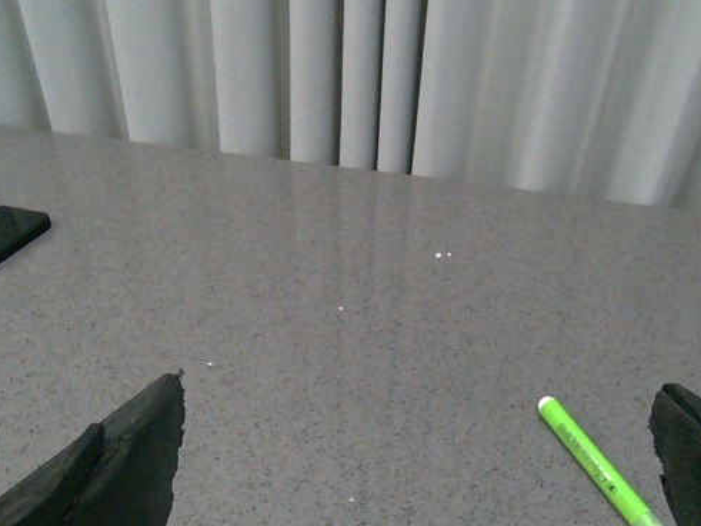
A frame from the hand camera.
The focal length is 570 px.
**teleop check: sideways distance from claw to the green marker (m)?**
0.154 metres right.

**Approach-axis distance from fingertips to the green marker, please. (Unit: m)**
About 0.138 metres.

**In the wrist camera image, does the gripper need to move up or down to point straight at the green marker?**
Down.

